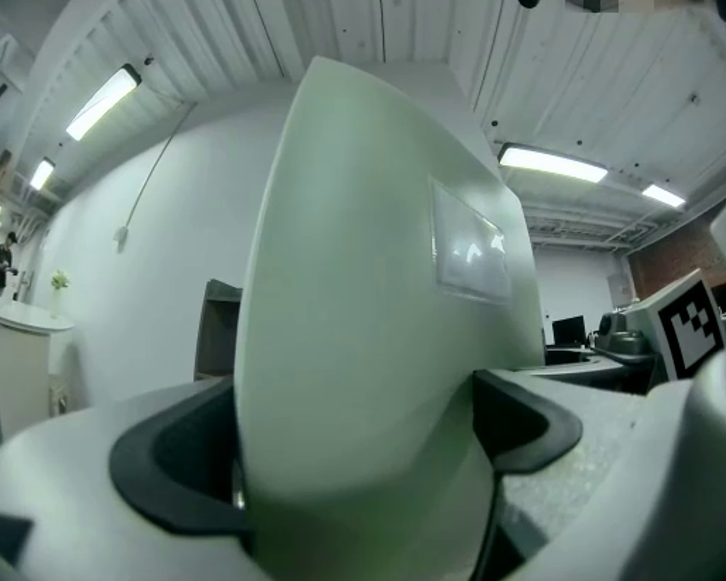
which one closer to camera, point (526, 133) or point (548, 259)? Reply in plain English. Between point (548, 259) and point (526, 133), the nearer to the camera turns out to be point (526, 133).
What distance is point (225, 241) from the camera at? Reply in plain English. The camera is separated from point (225, 241) by 0.76 m.
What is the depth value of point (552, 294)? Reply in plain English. Looking through the camera, point (552, 294) is about 3.29 m away.
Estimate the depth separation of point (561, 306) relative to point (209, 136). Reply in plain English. From the camera, point (561, 306) is more distant than point (209, 136) by 2.22 m.
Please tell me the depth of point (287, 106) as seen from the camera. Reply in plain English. Along the camera's viewing axis, point (287, 106) is 0.98 m out.
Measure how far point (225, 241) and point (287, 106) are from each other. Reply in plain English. The direct distance between point (225, 241) and point (287, 106) works out to 0.93 m.
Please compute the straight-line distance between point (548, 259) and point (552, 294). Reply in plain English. Measured in 3D, the distance from point (548, 259) to point (552, 294) is 0.74 m.
